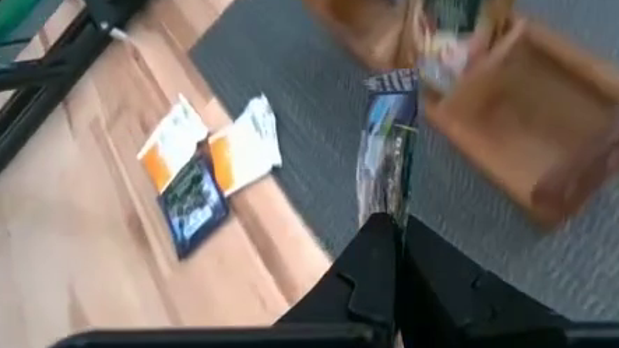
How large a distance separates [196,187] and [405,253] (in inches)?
13.80

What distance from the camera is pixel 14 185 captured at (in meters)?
0.61

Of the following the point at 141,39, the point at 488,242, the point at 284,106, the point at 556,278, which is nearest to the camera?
the point at 556,278

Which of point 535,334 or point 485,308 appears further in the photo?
point 485,308

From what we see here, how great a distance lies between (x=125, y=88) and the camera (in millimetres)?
535

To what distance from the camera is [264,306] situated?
341 mm

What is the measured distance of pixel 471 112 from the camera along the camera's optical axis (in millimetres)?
273

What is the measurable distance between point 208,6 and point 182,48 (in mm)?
54

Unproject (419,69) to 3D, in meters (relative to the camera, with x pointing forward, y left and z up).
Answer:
(0.296, -0.075, 0.071)

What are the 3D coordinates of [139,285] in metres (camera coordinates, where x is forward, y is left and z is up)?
(0.423, 0.151, -0.099)

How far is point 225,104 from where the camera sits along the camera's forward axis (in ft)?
1.42

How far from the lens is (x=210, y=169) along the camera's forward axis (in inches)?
16.24

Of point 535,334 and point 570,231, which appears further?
point 570,231

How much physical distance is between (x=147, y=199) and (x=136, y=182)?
0.03 m

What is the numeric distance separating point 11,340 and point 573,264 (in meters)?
0.54

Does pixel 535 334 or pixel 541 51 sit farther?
pixel 541 51

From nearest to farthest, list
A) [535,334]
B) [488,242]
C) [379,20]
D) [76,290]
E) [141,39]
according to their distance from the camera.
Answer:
[535,334] < [488,242] < [379,20] < [76,290] < [141,39]

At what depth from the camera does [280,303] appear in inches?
13.16

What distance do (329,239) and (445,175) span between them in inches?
3.72

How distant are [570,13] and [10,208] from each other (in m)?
0.65

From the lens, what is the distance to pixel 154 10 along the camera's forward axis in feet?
1.81

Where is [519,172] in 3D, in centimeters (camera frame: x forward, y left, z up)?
(25.8, -12.5, 0.1)

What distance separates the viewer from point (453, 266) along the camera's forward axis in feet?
0.24
